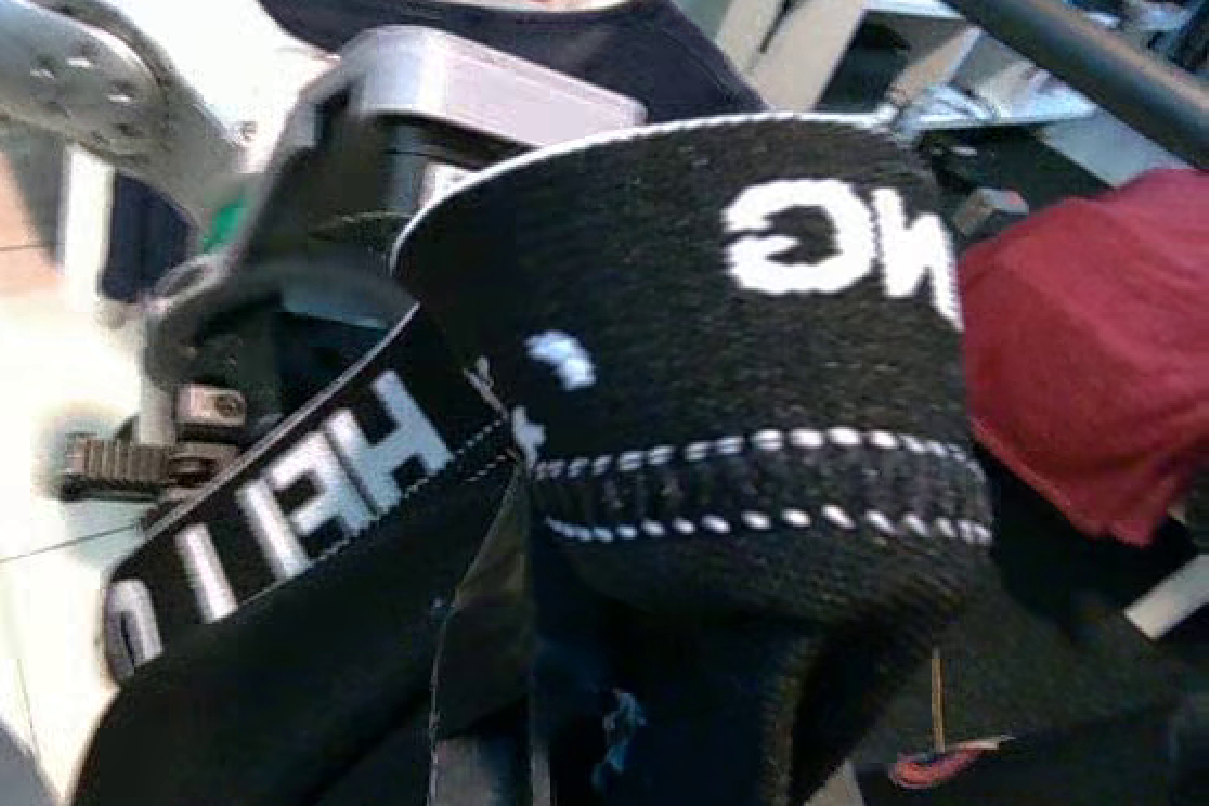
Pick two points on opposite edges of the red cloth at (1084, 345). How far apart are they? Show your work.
True span ≈ 43.5 cm
Edge pixels: (1084, 200), (1084, 531)
Apparent span = 531 - 200 = 331 px
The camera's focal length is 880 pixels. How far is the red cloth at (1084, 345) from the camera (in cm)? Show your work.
Distance from the camera = focal length * true span / apparent span = 880 * 43.5 / 331 = 115.6 cm
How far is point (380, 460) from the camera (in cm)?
13.9
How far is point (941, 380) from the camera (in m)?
0.070
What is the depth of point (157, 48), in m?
0.205
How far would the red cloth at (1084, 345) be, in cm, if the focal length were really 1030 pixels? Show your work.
Distance from the camera = focal length * true span / apparent span = 1030 * 43.5 / 331 = 135.4 cm
